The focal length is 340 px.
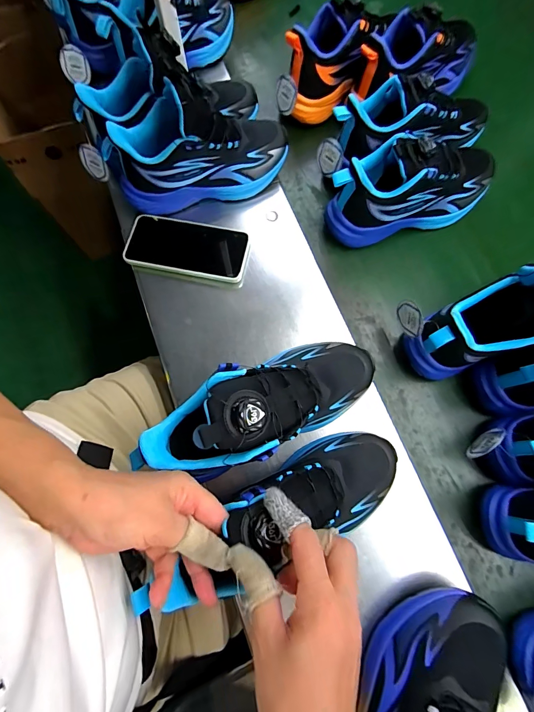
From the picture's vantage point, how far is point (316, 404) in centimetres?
34.1

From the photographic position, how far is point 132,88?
16.91 inches

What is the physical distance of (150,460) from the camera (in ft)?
0.922

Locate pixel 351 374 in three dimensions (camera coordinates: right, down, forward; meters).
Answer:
(0.090, 0.020, 0.363)

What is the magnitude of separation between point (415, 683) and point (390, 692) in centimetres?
2.5

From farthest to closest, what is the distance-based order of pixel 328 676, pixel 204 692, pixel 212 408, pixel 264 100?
pixel 204 692, pixel 264 100, pixel 212 408, pixel 328 676

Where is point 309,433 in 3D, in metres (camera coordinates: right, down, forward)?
(0.051, 0.092, 0.405)

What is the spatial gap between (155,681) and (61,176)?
1047mm

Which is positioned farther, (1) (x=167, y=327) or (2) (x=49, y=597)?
(1) (x=167, y=327)

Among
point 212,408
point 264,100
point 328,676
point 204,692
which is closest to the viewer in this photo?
point 328,676

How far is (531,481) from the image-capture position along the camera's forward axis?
374 mm

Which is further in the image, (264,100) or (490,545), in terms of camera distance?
(264,100)

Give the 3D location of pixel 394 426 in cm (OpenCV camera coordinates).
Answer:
(15.9, 8.9, 42.8)

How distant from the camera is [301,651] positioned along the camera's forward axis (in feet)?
0.640

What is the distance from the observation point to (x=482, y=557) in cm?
39.0

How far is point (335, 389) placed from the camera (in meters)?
0.357

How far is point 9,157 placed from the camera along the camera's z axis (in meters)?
0.800

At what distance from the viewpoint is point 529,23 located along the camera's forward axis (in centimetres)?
74.5

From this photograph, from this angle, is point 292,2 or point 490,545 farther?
point 292,2

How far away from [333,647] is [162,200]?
1.621 ft

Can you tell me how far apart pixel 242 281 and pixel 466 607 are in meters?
0.427

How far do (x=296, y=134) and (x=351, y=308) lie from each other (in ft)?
1.044

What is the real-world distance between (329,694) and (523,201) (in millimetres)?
710
